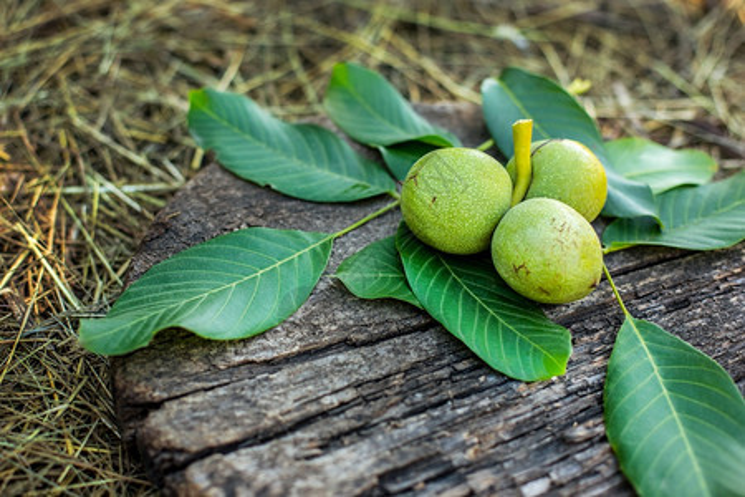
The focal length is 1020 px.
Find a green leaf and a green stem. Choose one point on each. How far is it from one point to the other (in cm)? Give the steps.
Green leaf: at (216, 290), depth ≈ 42.6 cm
Green stem: at (522, 158), depth ≈ 44.3 cm
Offset across the image ≈ 14.2 cm
Depth offset = 44.3 - 42.6 = 1.7 cm
Total distance = √(offset across the image² + depth offset²) = √(14.2² + 1.7²) = 14.3 cm
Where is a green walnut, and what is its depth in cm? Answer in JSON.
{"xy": [456, 199], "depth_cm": 43.1}
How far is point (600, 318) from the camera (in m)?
0.448
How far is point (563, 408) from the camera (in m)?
0.411
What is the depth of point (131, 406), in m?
0.401
